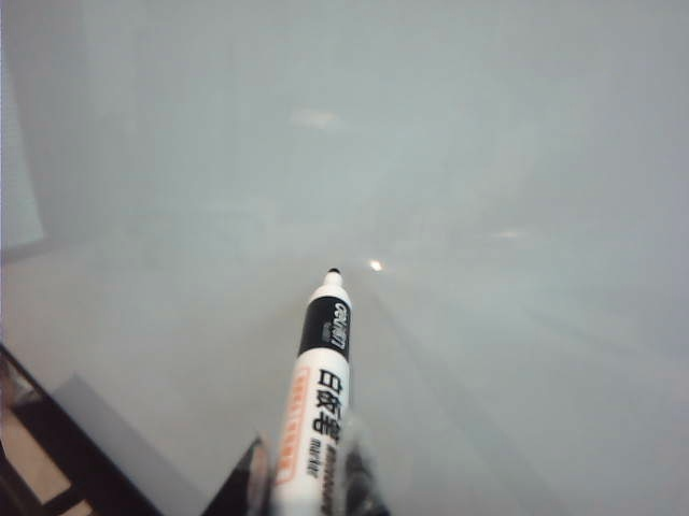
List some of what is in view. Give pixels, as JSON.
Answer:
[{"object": "pen", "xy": [318, 399]}, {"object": "whiteboard", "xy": [484, 161]}]

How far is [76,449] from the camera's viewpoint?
19.45 inches

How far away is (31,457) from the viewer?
489 mm

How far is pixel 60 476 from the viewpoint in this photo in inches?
18.39
